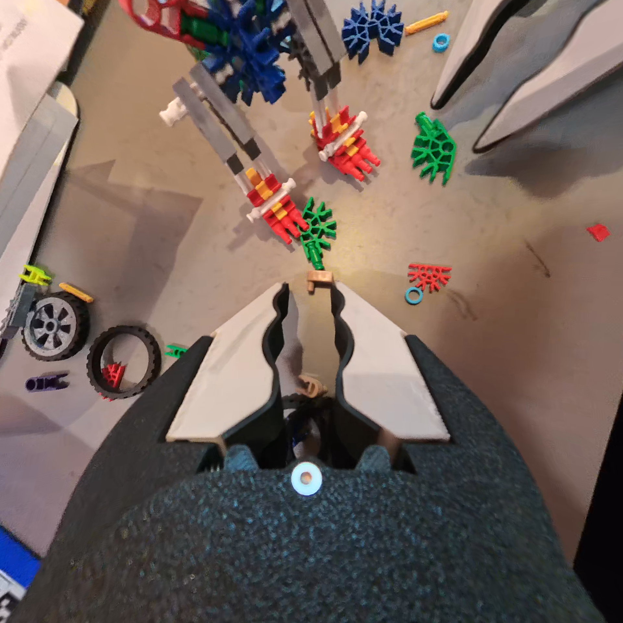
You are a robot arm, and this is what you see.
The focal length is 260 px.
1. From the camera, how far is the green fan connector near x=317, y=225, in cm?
Approximately 16.4cm.
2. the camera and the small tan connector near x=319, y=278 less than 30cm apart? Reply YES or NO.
YES
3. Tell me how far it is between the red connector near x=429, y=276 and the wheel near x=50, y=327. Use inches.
I'd say 9.6in.
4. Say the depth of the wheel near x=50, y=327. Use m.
It's about 0.174m away.
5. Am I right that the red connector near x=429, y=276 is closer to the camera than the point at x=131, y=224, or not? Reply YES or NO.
YES
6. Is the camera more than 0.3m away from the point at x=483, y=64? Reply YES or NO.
NO
